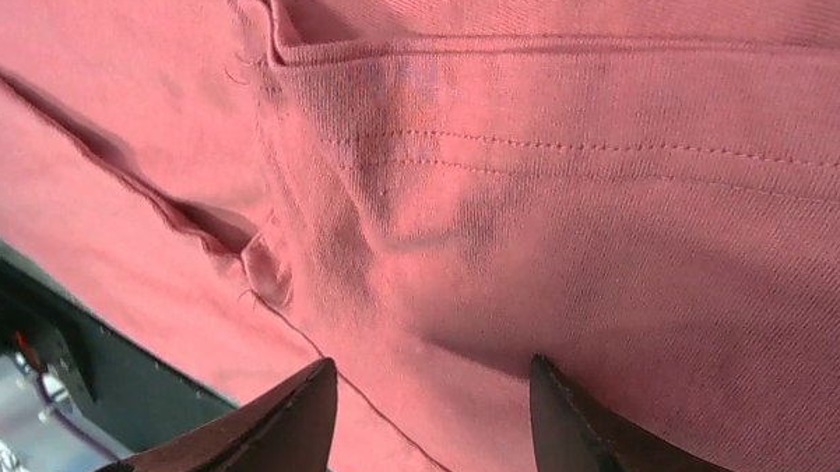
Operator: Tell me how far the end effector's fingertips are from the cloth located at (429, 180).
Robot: About 2.0 inches
